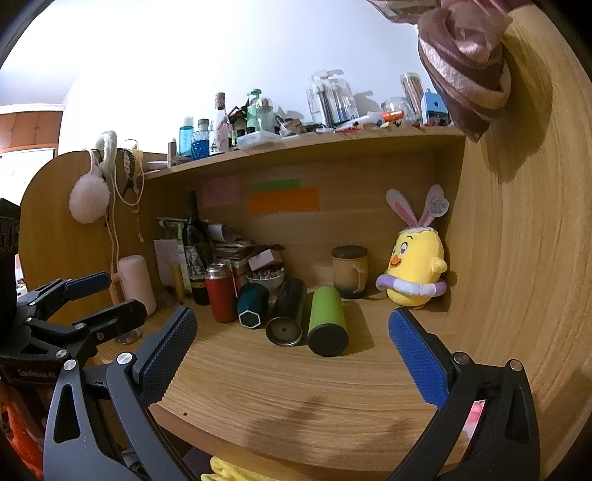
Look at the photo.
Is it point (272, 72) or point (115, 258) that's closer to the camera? point (115, 258)
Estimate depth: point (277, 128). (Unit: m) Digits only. 0.509
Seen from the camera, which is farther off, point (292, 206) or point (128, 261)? point (292, 206)
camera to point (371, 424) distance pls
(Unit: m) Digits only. 0.200
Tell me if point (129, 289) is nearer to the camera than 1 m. Yes.
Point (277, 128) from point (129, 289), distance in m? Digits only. 0.542
